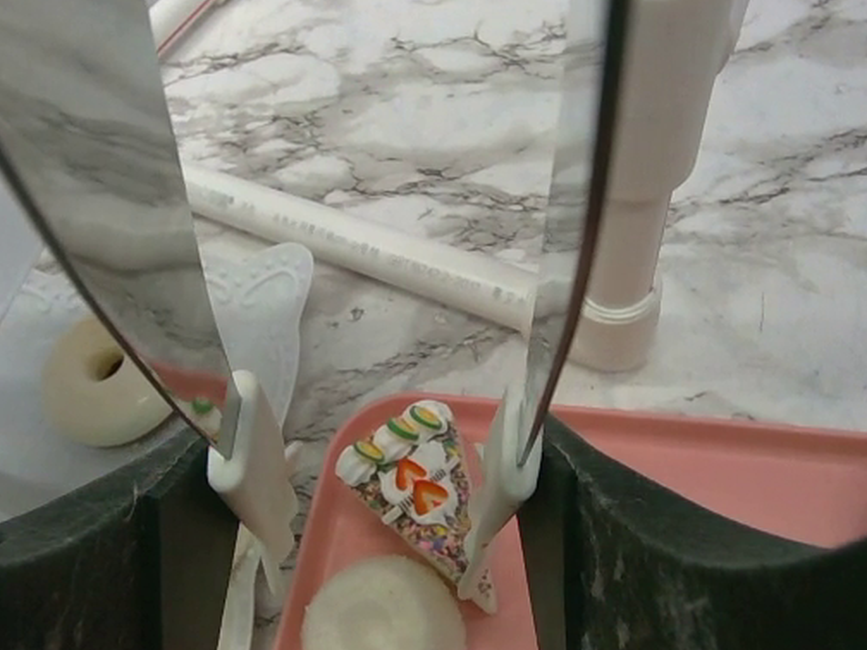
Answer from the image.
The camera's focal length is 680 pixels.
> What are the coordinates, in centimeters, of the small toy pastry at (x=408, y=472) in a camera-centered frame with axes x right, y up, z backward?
(-0.1, -5.0, -23.4)
